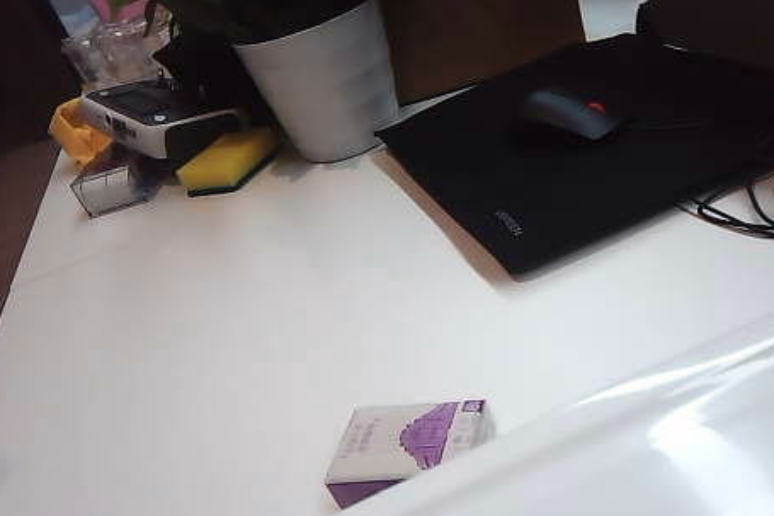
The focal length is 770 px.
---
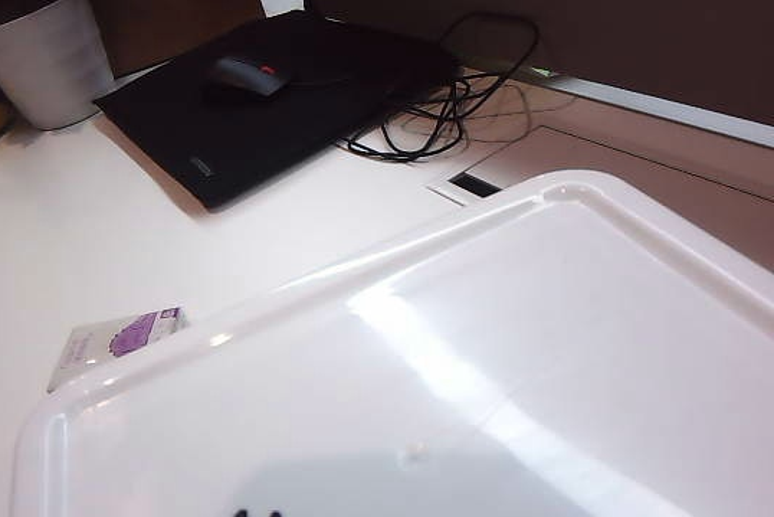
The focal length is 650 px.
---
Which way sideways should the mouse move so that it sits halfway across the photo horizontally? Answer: right
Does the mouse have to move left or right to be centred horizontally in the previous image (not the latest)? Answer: left
